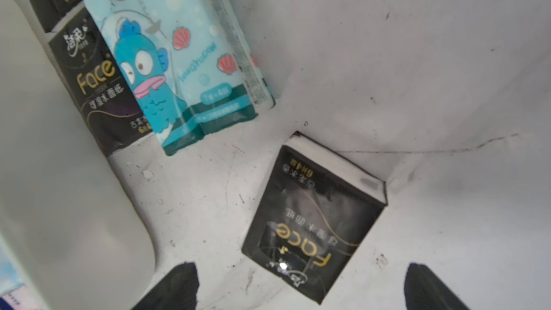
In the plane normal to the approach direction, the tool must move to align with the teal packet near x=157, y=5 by 6 centimeters left and 8 centimeters up.
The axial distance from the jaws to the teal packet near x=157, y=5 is 5 centimeters.
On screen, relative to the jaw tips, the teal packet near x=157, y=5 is higher.
